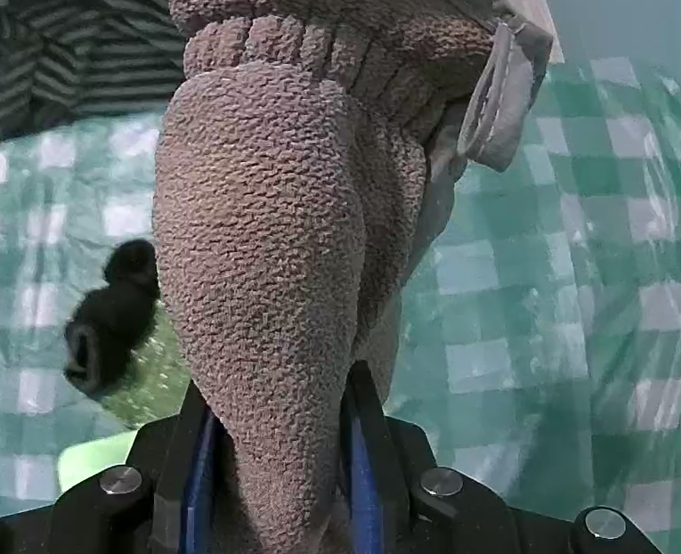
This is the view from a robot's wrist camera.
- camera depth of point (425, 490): 8.0 cm
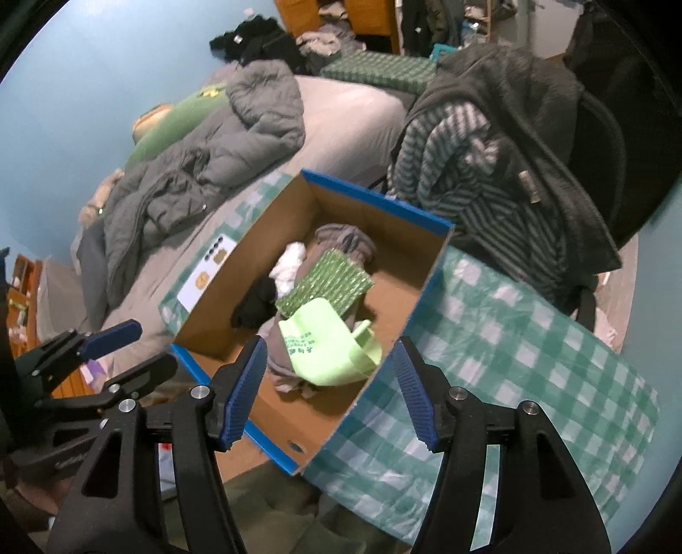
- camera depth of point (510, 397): 25.9 cm
